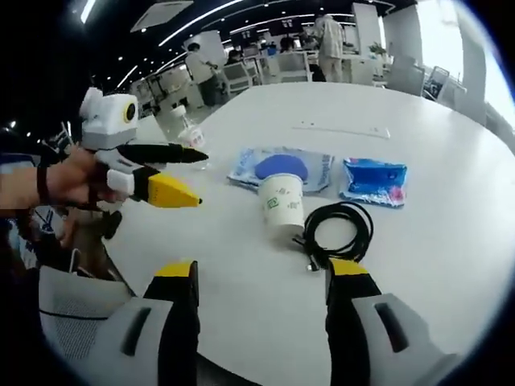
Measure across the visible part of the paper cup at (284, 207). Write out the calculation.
Actual span: about 5.7 cm
Endpoints: (262, 208), (302, 207)
Span in the image = sqrt((302 - 262)^2 + (208 - 207)^2) = 40 px
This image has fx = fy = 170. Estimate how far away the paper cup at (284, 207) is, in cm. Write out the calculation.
Distance from the camera = focal length * actual span / span in the image = 170 * 5.7 / 40 = 24.2 cm
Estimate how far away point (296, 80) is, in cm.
193.7
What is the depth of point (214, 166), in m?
0.43
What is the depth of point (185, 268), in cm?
8.9
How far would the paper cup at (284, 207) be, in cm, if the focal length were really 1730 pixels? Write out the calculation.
Distance from the camera = focal length * actual span / span in the image = 1730 * 5.7 / 40 = 246.5 cm
